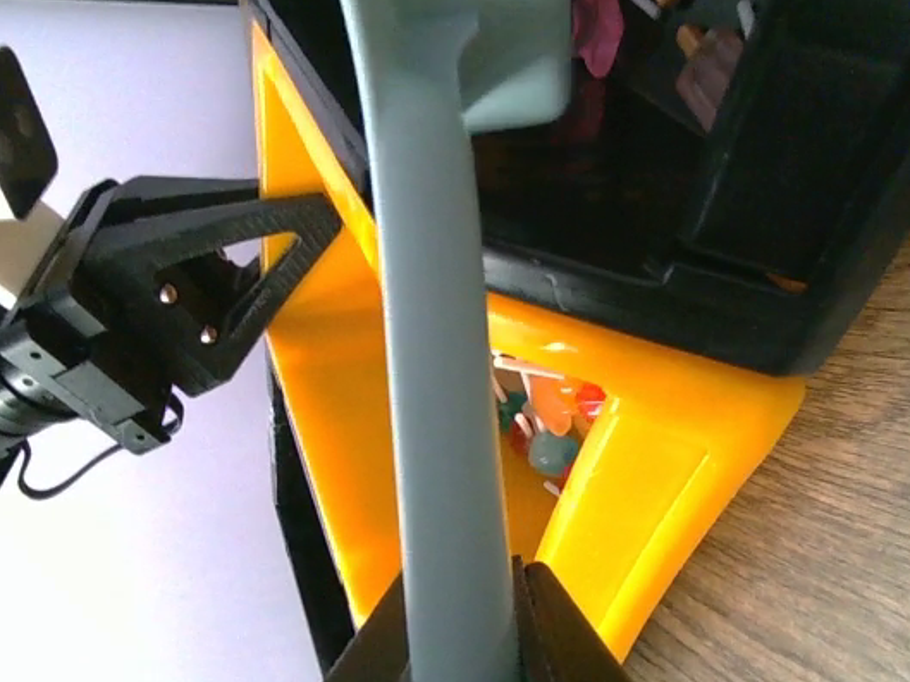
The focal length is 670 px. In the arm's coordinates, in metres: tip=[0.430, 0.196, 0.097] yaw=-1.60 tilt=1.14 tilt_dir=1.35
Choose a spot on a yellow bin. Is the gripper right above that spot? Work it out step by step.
Yellow bin: at (687, 424)
Where the gripper would land: (864, 487)
Offset right in the image ≈ -0.005 m
Offset up in the image ≈ 0.018 m
Image right, in the arm's axes = (cos(yaw), sin(yaw)) = (cos(-1.60), sin(-1.60)) = (-0.029, -1.000)
Image up, in the arm's axes = (-sin(yaw), cos(yaw)) = (1.000, -0.029)
Move = offset right × image right + offset up × image up = -0.005 × (-0.029, -1.000) + 0.018 × (1.000, -0.029) = (0.018, 0.004) m
New position = tip + move = (0.430, 0.196) + (0.018, 0.004) = (0.448, 0.200) m
Distance to move = √(0.018² + 0.004²) = 0.018 m
Lined up (within 0.02 m)? 0.018 < 0.02, so yes
